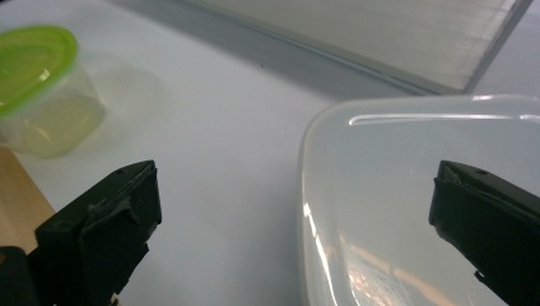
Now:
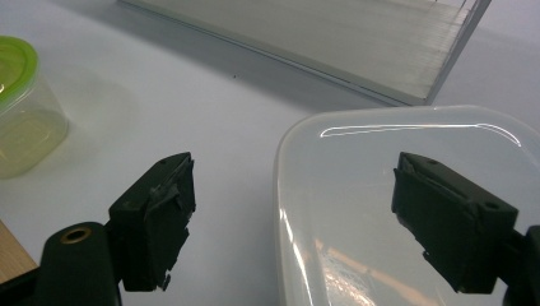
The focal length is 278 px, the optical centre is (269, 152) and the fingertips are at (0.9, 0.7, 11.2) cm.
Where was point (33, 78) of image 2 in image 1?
[73, 65]
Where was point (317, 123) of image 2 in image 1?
[345, 113]
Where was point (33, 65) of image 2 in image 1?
[73, 53]
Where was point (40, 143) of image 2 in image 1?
[78, 127]
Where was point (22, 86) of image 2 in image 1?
[63, 72]
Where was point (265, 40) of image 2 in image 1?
[294, 28]
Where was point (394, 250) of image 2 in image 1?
[422, 249]
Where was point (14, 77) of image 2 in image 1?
[56, 64]
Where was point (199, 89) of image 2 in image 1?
[226, 78]
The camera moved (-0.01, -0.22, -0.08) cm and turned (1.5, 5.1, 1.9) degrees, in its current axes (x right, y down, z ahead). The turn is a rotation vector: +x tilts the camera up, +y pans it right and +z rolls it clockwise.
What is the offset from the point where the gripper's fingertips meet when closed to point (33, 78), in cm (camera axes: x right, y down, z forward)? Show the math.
Same point in image 1: (73, 65)
Lens distortion: small
With the camera's turn undone = (73, 65) rotated by (-1.5, -5.1, -1.9) degrees = (32, 74)
Disparity in y = 74 − 78 = -4 px, too small to triangulate
Depth ≈ 17.7 cm
Right of the camera ≈ -15.2 cm
Down from the camera ≈ -4.8 cm
Offset = (right, down, depth) − fingertips = (-15.2, -4.8, 17.7) − (0.9, 0.7, 11.2) = (-16.1, -5.5, 6.5) cm
Would closing now pinch that exact spot? no
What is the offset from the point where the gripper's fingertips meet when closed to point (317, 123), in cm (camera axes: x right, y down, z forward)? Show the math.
Same point in image 1: (345, 113)
Lens distortion: small
With the camera's turn undone = (345, 113) rotated by (-1.5, -5.1, -1.9) degrees = (318, 119)
Disparity in y = 119 − 123 = -4 px, too small to triangulate
Depth ≈ 21.4 cm
Right of the camera = (x − centre x) × depth / focal length = (317 − 269) × 21.4 / 278 = 3.7 cm
Down from the camera = (y − centre y) × depth / focal length = (123 − 152) × 21.4 / 278 = -2.2 cm
Offset = (right, down, depth) − fingertips = (3.7, -2.2, 21.4) − (0.9, 0.7, 11.2) = (2.8, -2.9, 10.2) cm
Would closing now pinch that exact spot? no
